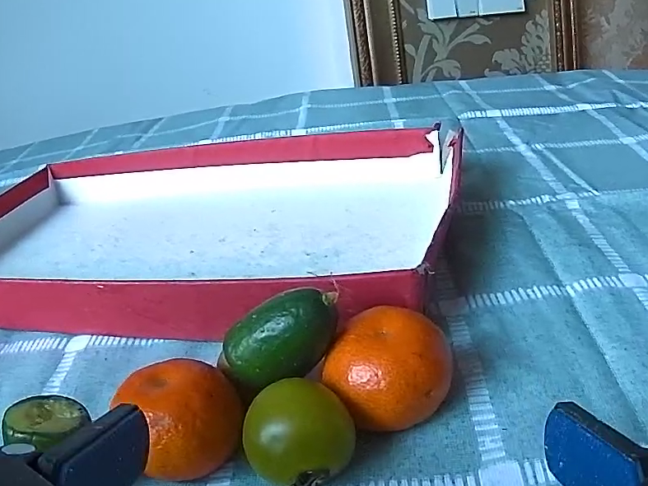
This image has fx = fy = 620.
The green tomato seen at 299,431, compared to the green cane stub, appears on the right side in the image.
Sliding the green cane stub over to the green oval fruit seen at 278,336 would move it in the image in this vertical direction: up.
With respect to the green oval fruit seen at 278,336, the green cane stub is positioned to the left in the frame.
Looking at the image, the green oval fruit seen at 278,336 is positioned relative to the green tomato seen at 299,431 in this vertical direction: up.
